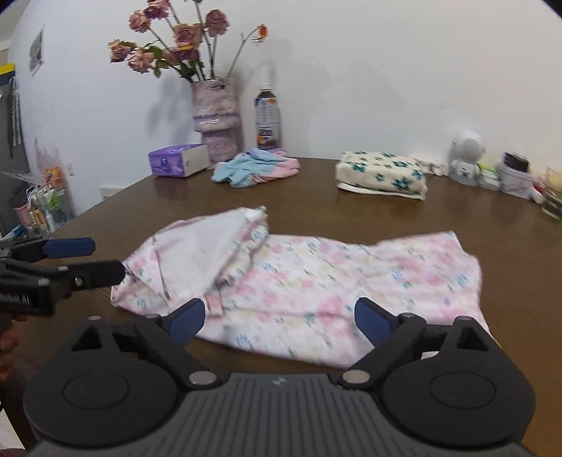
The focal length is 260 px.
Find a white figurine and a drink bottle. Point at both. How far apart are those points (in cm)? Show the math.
White figurine: pixel (465, 158), depth ≈ 50.2 cm
Drink bottle: pixel (267, 116), depth ≈ 63.4 cm
Offset in the image plane ≈ 50.2 cm
Depth offset = 63.4 − 50.2 = 13.2 cm
Distance = √(offset in the image plane² + depth offset²) = √(50.2² + 13.2²) = 51.9 cm
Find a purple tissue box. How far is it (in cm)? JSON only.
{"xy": [179, 160], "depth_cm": 57.4}
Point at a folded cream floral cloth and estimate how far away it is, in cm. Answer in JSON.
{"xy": [379, 172], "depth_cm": 43.1}
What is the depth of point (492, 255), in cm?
26.8
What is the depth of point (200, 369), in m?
0.06
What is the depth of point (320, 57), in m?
0.57
